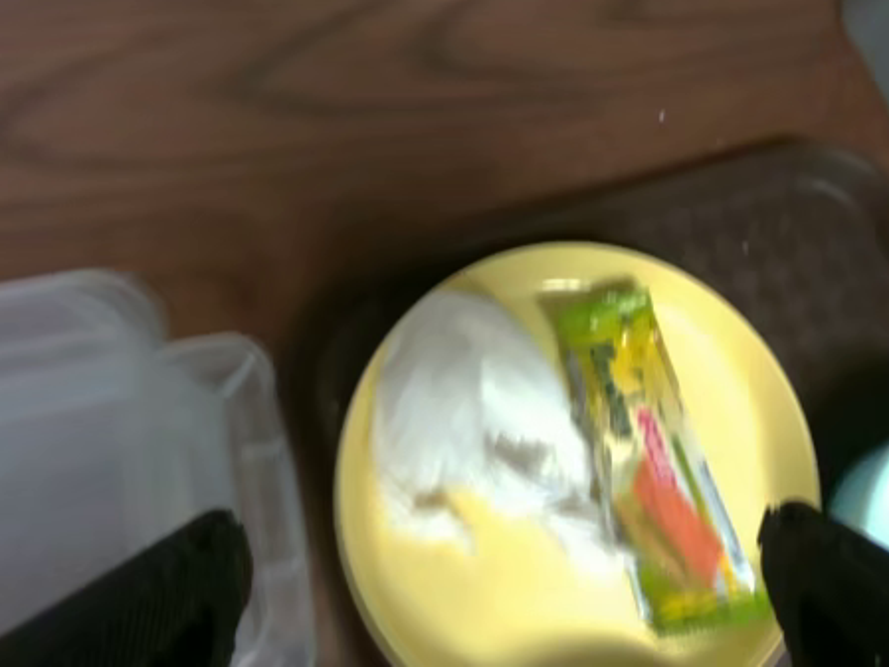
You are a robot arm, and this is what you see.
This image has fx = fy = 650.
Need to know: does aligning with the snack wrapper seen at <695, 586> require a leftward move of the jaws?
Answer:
no
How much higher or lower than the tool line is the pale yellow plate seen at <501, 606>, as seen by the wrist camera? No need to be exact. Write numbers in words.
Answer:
five inches down
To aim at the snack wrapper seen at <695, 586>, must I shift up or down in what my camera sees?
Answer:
down
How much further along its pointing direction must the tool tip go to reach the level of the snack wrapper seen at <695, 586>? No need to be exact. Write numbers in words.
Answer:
four inches
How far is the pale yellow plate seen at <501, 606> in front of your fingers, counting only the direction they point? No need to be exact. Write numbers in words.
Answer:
four inches
